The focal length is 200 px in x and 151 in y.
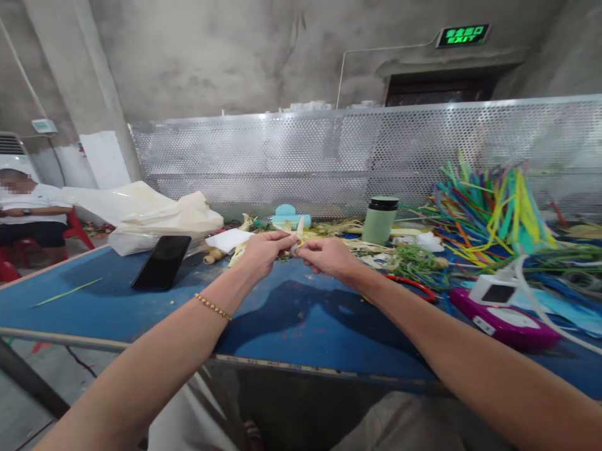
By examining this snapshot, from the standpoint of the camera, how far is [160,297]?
31.2cm

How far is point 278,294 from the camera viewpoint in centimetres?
35.3

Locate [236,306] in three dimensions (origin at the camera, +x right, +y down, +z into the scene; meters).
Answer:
(-0.088, 0.149, 0.256)

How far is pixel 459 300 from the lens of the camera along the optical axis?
0.365m

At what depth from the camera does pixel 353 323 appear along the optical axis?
30.5 centimetres

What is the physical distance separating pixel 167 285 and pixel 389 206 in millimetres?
582

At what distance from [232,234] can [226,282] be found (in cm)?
31.2

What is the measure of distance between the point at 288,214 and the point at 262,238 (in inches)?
17.13

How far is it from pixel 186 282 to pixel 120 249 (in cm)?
27.8

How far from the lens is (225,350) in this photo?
232mm

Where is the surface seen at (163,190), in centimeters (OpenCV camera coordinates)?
(-57.0, -19.7, 71.8)

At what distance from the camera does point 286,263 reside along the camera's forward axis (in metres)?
0.473

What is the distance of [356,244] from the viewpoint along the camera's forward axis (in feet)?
1.966

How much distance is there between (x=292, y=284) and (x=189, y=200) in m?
0.308

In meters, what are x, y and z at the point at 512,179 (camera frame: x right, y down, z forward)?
(0.614, -0.179, 0.721)

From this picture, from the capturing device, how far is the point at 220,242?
49.6 centimetres

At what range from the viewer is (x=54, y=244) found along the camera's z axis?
5.015 feet
